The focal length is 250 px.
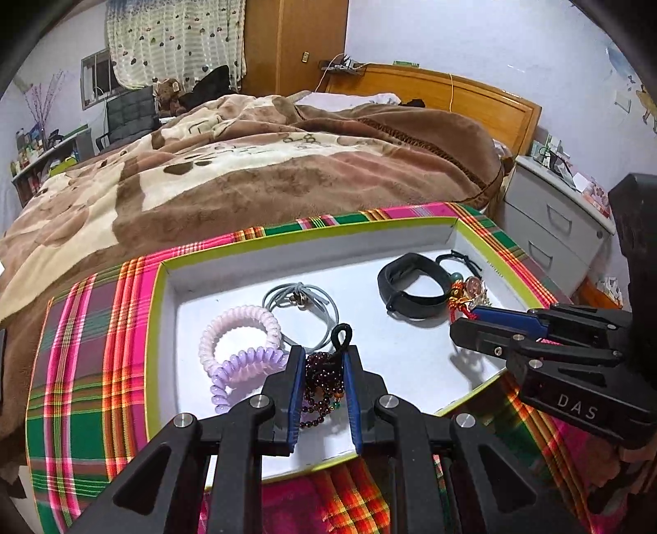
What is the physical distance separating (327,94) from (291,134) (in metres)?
0.897

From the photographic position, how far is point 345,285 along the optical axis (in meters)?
0.197

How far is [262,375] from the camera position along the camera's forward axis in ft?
0.451

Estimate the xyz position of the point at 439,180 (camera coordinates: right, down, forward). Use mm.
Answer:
(288, -270, 551)

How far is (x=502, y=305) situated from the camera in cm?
19.7

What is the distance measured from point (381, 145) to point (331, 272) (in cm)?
68.1

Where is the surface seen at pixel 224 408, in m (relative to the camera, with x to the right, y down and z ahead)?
(-0.054, 0.065, 0.116)

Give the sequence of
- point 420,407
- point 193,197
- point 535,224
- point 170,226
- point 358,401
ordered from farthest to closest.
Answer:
point 535,224
point 193,197
point 170,226
point 420,407
point 358,401

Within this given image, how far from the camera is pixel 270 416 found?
76 millimetres

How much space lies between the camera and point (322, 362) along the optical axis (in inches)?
4.97

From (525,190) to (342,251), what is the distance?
2.498 feet

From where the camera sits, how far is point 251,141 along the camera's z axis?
0.681 meters

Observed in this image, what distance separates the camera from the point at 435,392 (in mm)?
140

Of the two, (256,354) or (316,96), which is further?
(316,96)

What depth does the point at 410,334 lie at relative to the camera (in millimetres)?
170

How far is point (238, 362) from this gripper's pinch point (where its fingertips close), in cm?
5.0

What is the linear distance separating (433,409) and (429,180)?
0.552 m

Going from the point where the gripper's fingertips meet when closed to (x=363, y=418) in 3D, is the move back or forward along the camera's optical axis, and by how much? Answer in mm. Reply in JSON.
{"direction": "back", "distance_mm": 56}

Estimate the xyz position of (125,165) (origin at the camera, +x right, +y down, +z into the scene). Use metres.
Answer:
(-0.622, -0.378, 0.530)

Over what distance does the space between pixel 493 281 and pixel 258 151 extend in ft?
2.021

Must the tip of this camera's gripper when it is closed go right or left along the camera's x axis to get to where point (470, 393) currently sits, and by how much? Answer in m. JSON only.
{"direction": "right", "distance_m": 0.076}

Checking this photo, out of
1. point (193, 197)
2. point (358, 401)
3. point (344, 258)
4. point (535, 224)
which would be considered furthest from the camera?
point (535, 224)

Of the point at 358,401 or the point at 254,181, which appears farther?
the point at 254,181

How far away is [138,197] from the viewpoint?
0.416m

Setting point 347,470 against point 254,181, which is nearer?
point 347,470

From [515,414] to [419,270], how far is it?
14.8 cm

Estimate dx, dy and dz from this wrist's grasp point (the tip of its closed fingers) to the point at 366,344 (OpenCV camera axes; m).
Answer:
(0.027, 0.003, 0.032)
